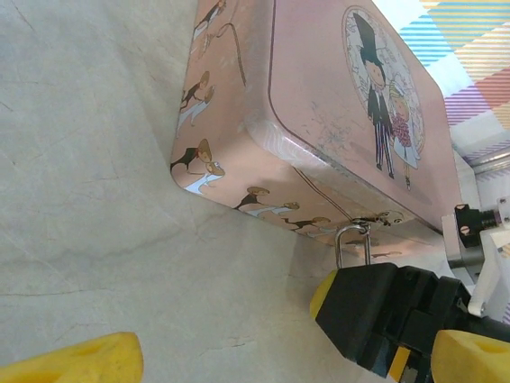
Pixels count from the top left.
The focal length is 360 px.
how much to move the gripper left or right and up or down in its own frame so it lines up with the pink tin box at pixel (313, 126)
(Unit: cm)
right 1.4 cm, then up 3.6 cm
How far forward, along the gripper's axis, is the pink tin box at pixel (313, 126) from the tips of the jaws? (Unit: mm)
107 mm
